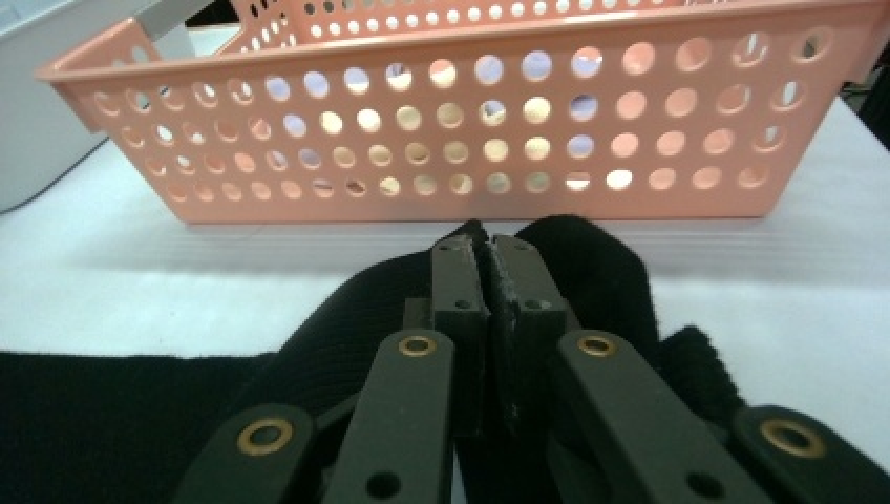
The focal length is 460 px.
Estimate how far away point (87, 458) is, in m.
0.123
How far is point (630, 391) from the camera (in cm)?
6.1
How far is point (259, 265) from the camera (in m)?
0.201
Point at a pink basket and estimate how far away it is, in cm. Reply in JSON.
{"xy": [374, 110], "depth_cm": 16.2}
